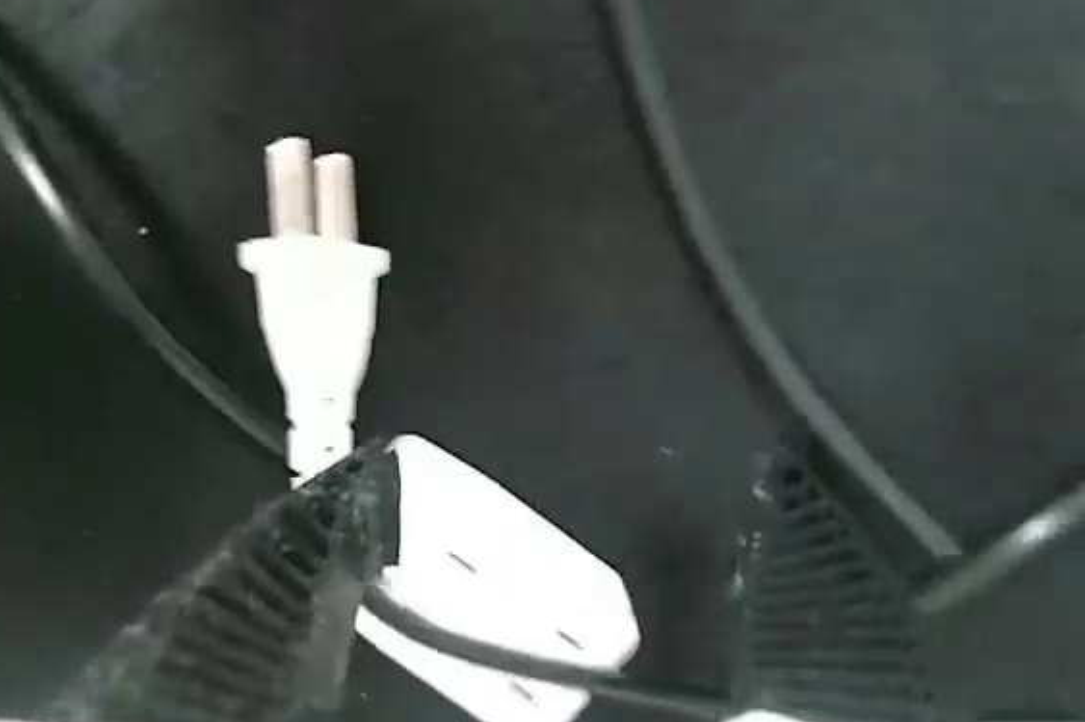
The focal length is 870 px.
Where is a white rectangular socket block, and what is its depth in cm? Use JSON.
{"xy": [488, 570], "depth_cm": 16.4}
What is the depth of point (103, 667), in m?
0.087
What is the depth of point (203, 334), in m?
0.155
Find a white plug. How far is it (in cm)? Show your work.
Pixel: (317, 278)
Edges: (284, 139), (354, 421)
Size in pixels = sqrt((354 - 284)**2 + (421 - 139)**2) = 291 px
Physical size ~ 5.1 cm
Depth = focal length * physical size / size in pixels = 870 * 5.1 / 291 = 15.2 cm
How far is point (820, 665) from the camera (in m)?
0.089
